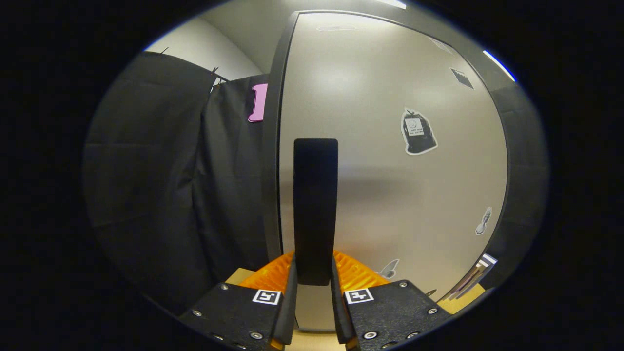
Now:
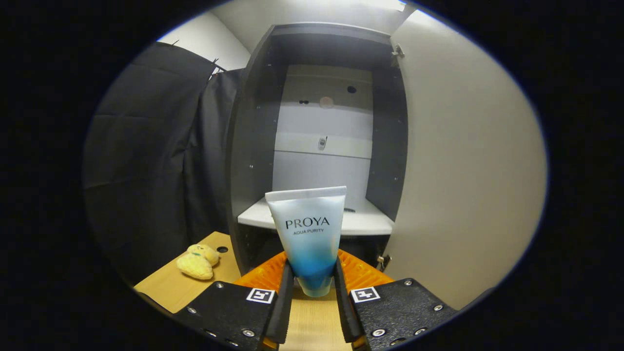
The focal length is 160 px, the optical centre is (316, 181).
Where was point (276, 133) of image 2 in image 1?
hidden
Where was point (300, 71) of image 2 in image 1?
hidden
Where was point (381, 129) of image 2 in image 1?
hidden
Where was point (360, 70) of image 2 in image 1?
hidden
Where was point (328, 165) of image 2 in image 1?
hidden
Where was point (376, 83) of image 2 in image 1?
hidden
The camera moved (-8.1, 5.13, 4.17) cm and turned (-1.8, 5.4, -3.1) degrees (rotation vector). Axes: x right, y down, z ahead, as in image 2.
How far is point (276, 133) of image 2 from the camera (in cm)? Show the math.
In image 1: hidden, so can't triangulate
Estimated depth ~ 52.0 cm
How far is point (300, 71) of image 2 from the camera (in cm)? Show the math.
In image 1: hidden, so can't triangulate
Estimated depth ~ 49.0 cm
